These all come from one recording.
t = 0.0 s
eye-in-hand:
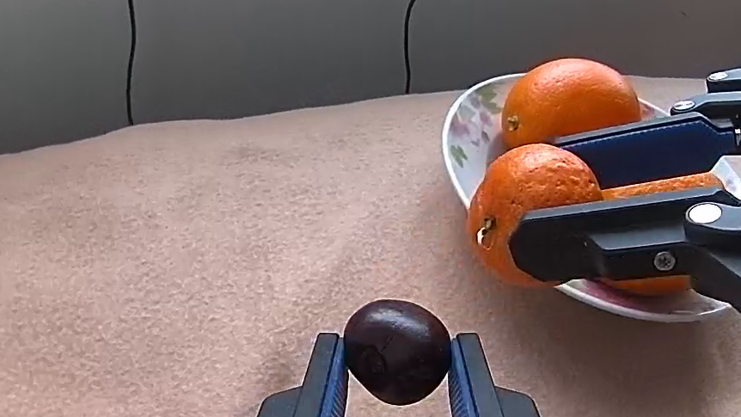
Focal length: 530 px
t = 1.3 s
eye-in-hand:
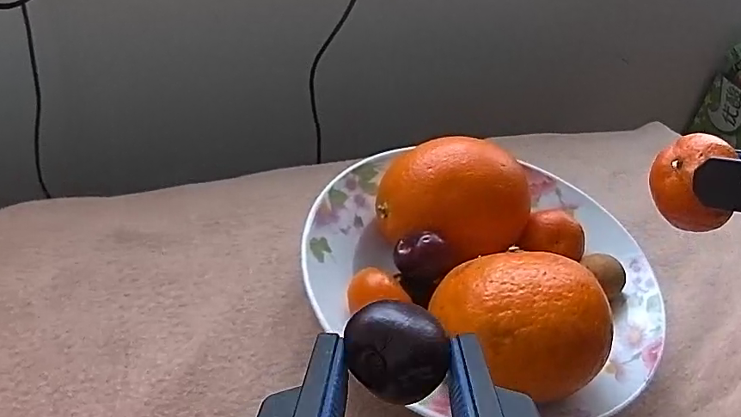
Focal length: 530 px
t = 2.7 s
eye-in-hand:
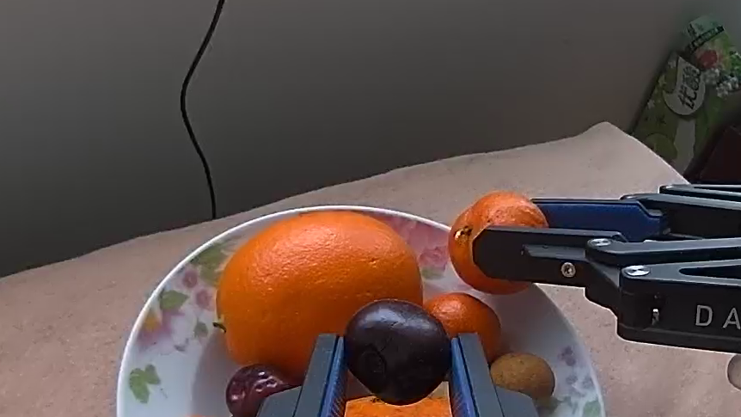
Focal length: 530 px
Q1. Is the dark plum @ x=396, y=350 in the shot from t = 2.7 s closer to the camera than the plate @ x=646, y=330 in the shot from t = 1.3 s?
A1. yep

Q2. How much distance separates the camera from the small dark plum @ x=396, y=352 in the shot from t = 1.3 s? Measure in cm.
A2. 11.3

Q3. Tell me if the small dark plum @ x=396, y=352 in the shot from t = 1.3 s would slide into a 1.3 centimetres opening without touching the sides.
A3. nope

